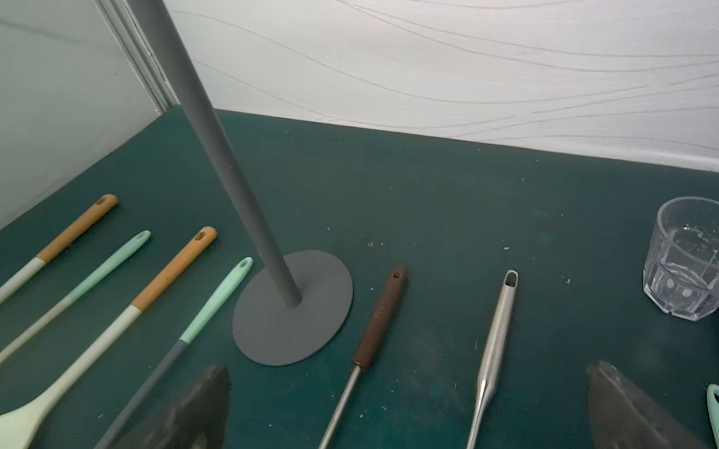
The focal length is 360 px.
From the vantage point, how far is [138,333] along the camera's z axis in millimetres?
479

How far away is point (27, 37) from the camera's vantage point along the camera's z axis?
2.178ft

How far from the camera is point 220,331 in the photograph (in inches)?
18.03

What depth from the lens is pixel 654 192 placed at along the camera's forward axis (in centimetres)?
46.6

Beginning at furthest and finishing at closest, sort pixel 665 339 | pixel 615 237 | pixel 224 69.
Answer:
pixel 224 69 → pixel 615 237 → pixel 665 339

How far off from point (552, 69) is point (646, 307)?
0.319 metres

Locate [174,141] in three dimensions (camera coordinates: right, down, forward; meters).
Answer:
(-0.373, -0.165, 0.783)

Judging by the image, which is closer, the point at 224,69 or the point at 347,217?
the point at 347,217

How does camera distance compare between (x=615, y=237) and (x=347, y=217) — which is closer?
(x=615, y=237)

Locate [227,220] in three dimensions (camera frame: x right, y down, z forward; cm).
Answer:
(-19.6, -1.0, 58.7)

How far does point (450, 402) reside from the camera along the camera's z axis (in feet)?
1.160

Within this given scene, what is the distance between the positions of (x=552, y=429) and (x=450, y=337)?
116mm

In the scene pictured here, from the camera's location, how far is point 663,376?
32.5 cm

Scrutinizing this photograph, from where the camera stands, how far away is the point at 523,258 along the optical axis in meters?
0.438

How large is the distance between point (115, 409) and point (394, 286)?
30.3cm

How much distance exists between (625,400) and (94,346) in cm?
53.4

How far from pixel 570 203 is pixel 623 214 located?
0.066 metres

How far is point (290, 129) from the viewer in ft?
2.428

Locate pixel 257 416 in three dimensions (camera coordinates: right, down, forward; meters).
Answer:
(-0.093, 0.168, 0.386)

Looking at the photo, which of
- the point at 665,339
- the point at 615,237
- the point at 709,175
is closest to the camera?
the point at 665,339

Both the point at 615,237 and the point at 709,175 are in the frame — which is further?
the point at 709,175

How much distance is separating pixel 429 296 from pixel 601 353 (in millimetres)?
180

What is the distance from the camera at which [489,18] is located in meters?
0.483
